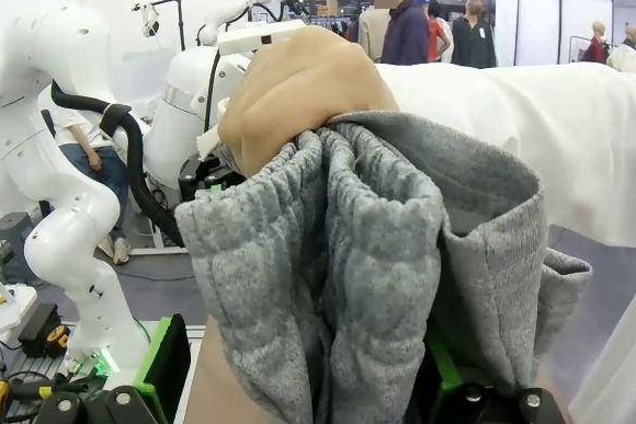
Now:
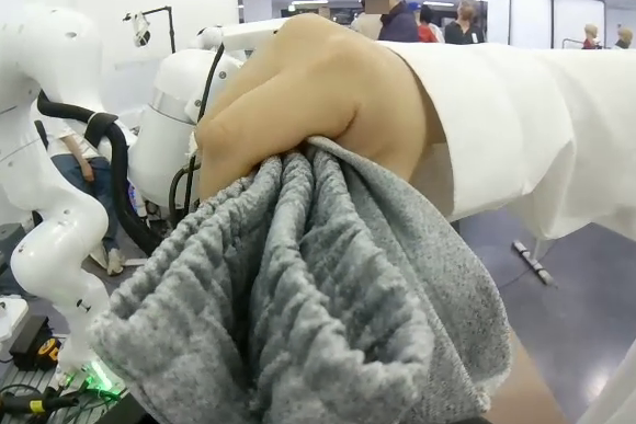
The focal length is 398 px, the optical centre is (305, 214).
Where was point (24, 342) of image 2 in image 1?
[33, 329]
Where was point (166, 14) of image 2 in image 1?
[175, 5]
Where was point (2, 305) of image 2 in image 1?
[11, 292]
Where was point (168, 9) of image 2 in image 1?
[177, 0]
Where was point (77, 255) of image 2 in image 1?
[89, 241]
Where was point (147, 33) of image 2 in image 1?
[156, 23]
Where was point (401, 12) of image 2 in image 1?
[410, 6]
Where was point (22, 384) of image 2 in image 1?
[30, 370]
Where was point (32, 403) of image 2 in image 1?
[41, 389]
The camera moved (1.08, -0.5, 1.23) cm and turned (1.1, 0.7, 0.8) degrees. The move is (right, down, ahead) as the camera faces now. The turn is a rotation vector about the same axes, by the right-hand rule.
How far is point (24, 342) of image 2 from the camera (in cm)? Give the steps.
Match in image 1: (33, 329)
Lens distortion: too large to triangulate
Estimated depth: about 77.1 cm
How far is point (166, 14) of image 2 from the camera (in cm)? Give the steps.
Match in image 1: (175, 5)
Lens distortion: too large to triangulate
Estimated depth: about 221.8 cm
